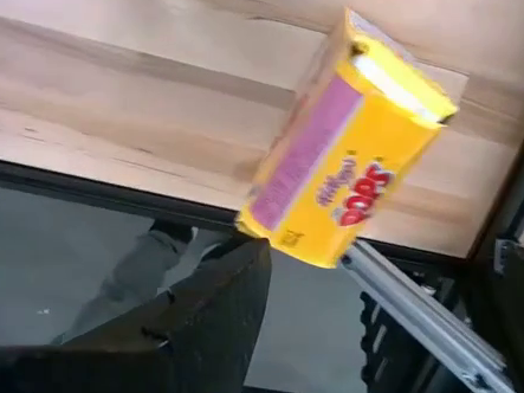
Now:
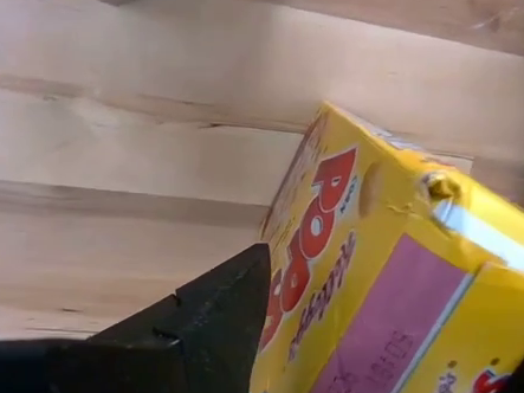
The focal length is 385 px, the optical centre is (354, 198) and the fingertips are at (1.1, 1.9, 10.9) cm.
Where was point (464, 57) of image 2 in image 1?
out of view
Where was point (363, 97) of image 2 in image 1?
[381, 8]
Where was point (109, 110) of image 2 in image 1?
out of view
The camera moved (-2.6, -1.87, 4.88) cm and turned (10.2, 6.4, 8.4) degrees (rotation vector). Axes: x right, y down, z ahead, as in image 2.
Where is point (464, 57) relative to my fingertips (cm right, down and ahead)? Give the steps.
In image 1: out of view, so can't triangulate
Depth by eye ≈ 17.5 cm
Right of the camera = (x - centre x) * depth / focal length = (464 - 354) * 17.5 / 385 = 5.0 cm
Down from the camera = (y - centre y) * depth / focal length = (57 - 198) * 17.5 / 385 = -6.4 cm
Offset = (right, down, depth) - fingertips = (5.0, -6.4, 17.5) - (1.1, 1.9, 10.9) = (3.9, -8.3, 6.6) cm
Between the fingers? no
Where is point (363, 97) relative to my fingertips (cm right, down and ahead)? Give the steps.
In image 1: (381, 8)
Lens distortion: small
Without the rotation = (381, 8) rotated by (-10.2, -6.4, -8.4) degrees = (316, 88)
Parallax in x = 316 - 363 = -47 px
Pixels from centre = 316 - 354 = -38 px
Depth = (focal length * move right - pixels from centre * move ahead) / parallax = (385 * (-2.6) - (-38) * 4.88) / (-47) = (-1001 - (-185.44)) / (-47) = -815.56 / (-47) = 17.4 cm
Right of the camera = (x - centre x) * depth / focal length = (363 - 354) * 17.4 / 385 = 0.4 cm
Down from the camera = (y - centre y) * depth / focal length = (97 - 198) * 17.4 / 385 = -4.6 cm
Offset = (right, down, depth) - fingertips = (0.4, -4.6, 17.4) - (1.1, 1.9, 10.9) = (-0.7, -6.5, 6.5) cm
Between the fingers? no
